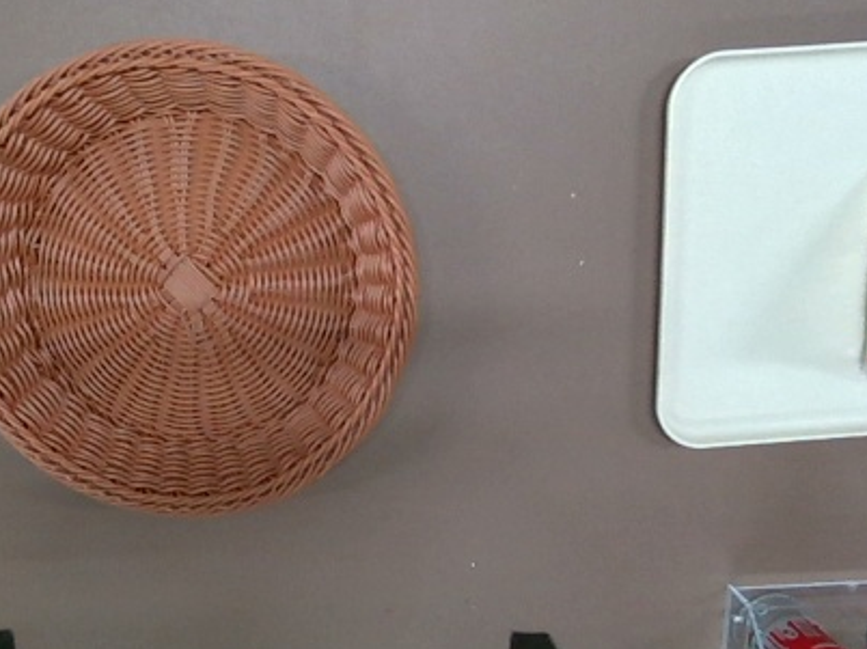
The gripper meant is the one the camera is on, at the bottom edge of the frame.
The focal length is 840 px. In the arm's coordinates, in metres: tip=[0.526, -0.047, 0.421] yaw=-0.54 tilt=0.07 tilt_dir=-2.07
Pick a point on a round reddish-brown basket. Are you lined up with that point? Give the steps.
Round reddish-brown basket: at (180, 259)
Going straight down, the gripper lands at: (307, 312)
Error right in the image ≈ -0.084 m
Error up in the image ≈ 0.035 m
Image right, in the arm's axes = (cos(yaw), sin(yaw)) = (cos(-0.54), sin(-0.54)) = (0.858, -0.514)
Image up, in the arm's axes = (-sin(yaw), cos(yaw)) = (0.514, 0.858)
Move = error right × image right + error up × image up = -0.084 × (0.858, -0.514) + 0.035 × (0.514, 0.858) = (-0.054, 0.073) m
Target = tip + move = (0.526, -0.047) + (-0.054, 0.073) = (0.472, 0.026) m
Distance to move = √((-0.054)² + 0.073²) = 0.091 m
Lined up (within 0.02 m)? 0.091 ≥ 0.02, so no
